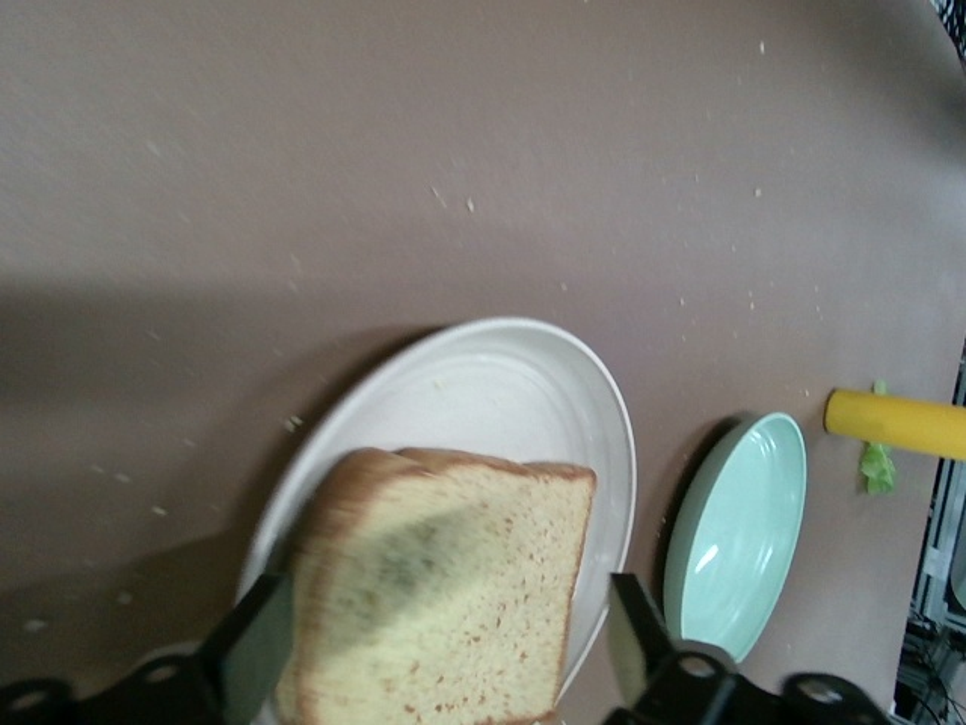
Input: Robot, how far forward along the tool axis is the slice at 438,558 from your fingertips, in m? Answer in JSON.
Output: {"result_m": 0.032}
